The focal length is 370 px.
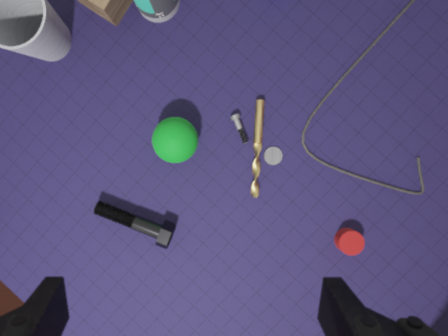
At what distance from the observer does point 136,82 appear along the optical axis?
18.88 inches

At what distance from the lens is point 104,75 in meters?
0.479

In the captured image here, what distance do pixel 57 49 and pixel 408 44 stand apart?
17.19 inches

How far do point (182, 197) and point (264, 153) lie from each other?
0.398 feet

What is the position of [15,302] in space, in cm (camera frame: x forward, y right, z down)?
(127.4, -76.0, 49.3)

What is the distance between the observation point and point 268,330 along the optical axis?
19.39 inches

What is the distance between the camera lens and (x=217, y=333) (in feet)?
1.613

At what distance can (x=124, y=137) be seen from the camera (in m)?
0.482

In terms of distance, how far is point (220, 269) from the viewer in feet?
1.604

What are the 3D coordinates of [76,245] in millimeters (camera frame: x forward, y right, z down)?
(485, -202, 105)

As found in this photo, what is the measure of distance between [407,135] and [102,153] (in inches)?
15.44

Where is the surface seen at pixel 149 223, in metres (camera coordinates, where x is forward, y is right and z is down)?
(0.464, -0.095, 0.071)

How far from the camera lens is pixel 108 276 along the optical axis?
48.7cm

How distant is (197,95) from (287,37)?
13.6 cm

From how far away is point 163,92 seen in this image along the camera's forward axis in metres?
0.481

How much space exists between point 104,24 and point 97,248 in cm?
29.9

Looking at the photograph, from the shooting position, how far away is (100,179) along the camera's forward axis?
0.483 metres

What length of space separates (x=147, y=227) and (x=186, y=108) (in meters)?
0.161
